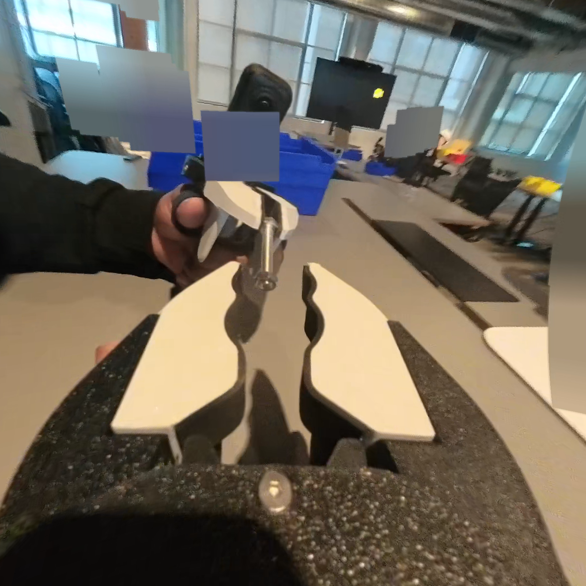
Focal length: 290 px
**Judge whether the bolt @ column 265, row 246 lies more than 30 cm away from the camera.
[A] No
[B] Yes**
A

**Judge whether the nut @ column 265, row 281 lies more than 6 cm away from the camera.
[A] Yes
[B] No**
A

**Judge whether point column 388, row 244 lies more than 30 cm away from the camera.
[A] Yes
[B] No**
A

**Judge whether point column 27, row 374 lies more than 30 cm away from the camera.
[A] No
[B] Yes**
A

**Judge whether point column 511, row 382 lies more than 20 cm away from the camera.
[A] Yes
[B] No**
A

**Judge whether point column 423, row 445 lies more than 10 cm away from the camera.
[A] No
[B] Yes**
A

